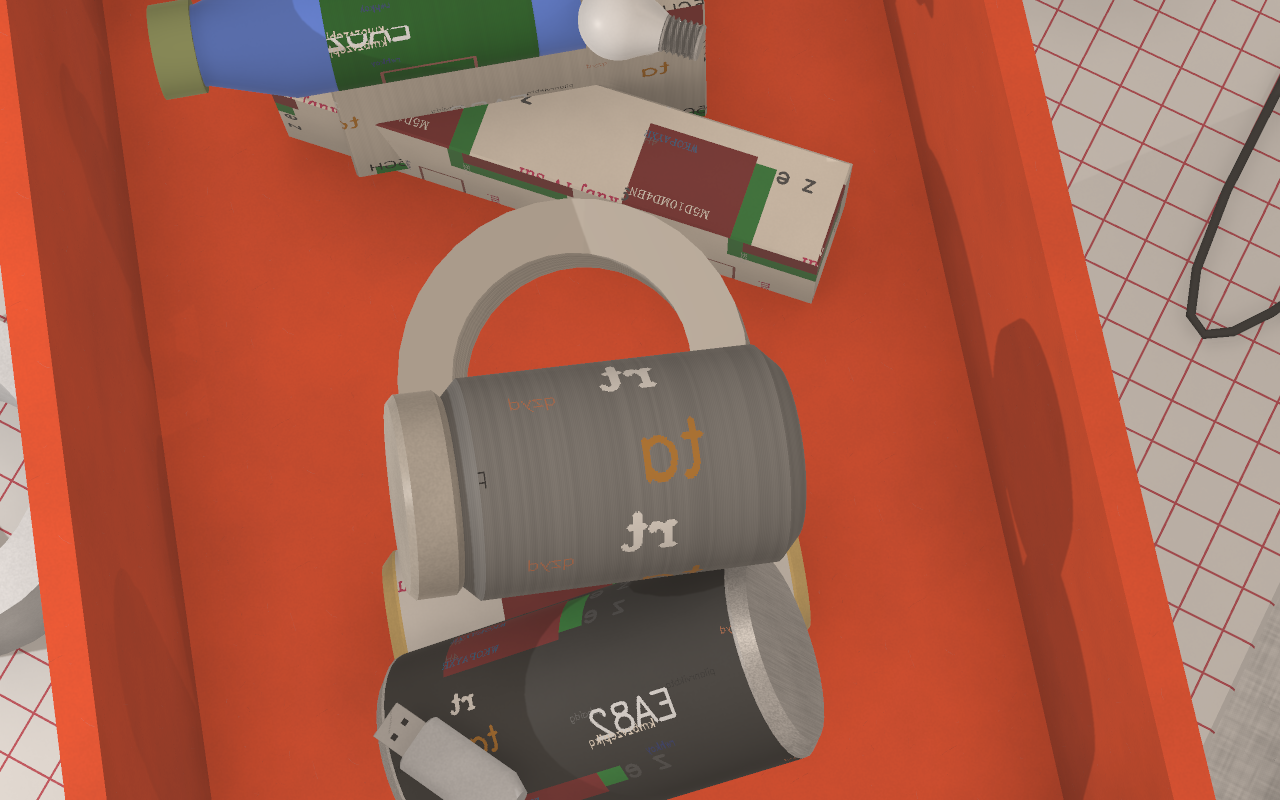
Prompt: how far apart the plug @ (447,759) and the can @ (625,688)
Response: 5.6 centimetres

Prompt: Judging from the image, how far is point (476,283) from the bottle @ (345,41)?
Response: 8.6 centimetres

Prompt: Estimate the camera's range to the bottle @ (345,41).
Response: 76.3 centimetres

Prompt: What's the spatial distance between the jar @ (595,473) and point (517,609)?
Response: 12.7 centimetres

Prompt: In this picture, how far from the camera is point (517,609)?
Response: 78.6 centimetres

